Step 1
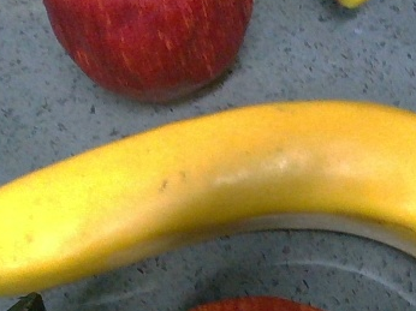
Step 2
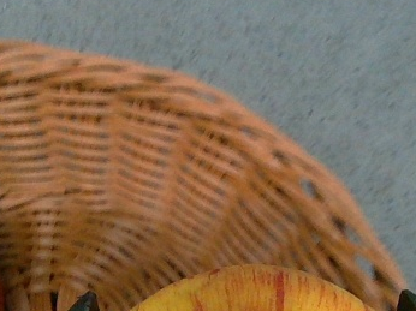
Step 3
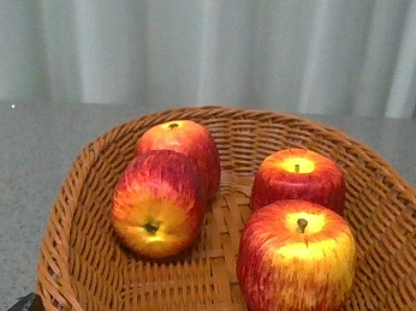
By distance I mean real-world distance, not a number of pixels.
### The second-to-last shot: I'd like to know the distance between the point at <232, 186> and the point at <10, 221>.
Around 91 millimetres.

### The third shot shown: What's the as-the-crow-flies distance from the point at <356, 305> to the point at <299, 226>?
Somewhere around 75 millimetres.

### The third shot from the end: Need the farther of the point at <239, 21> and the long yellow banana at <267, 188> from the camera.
The point at <239, 21>, I'd say.

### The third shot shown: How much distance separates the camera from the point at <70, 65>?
Somewhere near 678 millimetres.

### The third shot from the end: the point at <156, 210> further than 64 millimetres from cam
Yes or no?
yes

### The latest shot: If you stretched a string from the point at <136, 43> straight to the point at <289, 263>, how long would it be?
484 millimetres or so.

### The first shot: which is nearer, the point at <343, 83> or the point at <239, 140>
the point at <239, 140>

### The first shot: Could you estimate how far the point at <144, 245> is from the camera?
Roughly 131 millimetres.

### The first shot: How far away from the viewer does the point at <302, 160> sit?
130 millimetres.

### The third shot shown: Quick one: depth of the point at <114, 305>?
Around 277 millimetres.

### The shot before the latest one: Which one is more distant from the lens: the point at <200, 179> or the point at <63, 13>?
Probably the point at <63, 13>.

